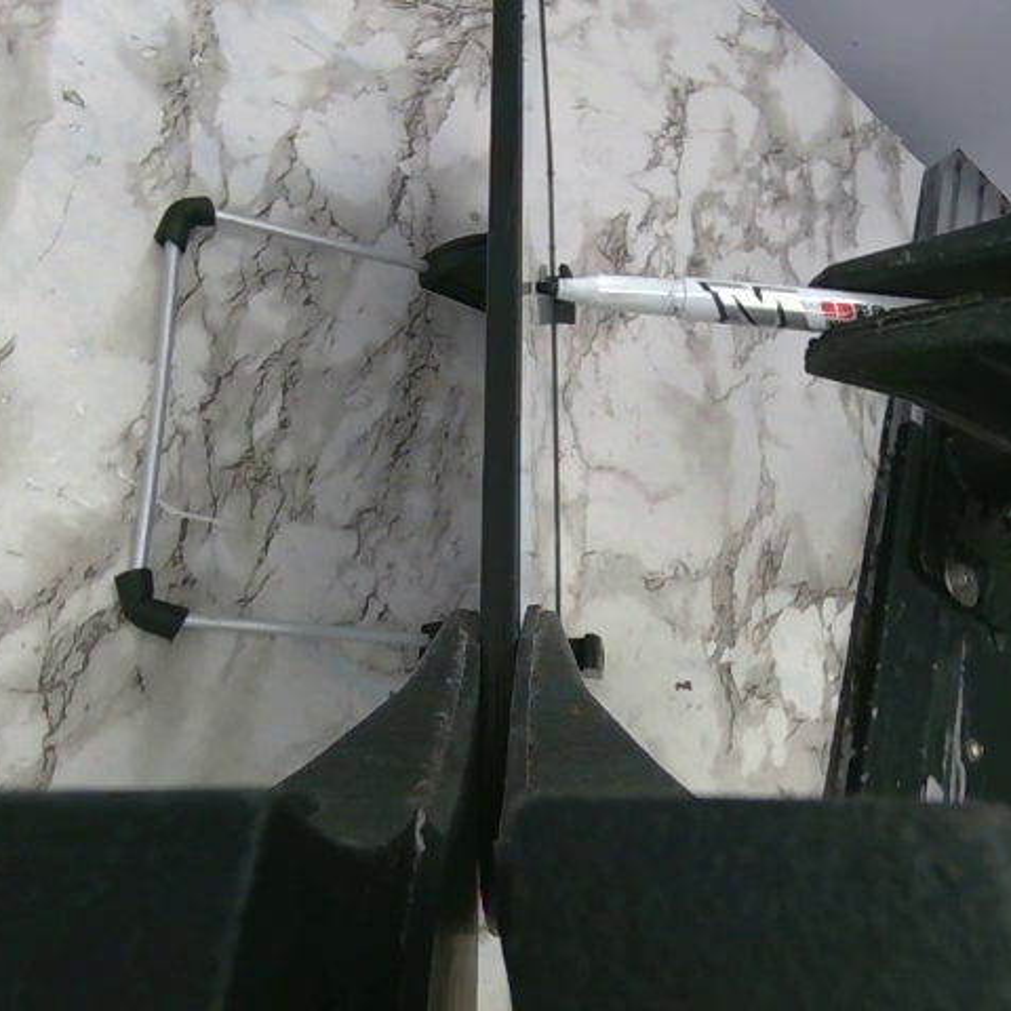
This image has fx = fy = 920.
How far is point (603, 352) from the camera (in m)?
0.438
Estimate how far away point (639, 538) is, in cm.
41.0
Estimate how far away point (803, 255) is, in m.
0.568
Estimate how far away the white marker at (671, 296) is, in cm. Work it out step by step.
Real span ≈ 7.7 cm
Opposite edges: (556, 287), (879, 315)
Span in pixels = √((879 − 556)² + (315 − 287)²) = 324 px
Distance = focal length × real span ÷ span in pixels = 920 × 7.7 ÷ 324 = 21.9 cm
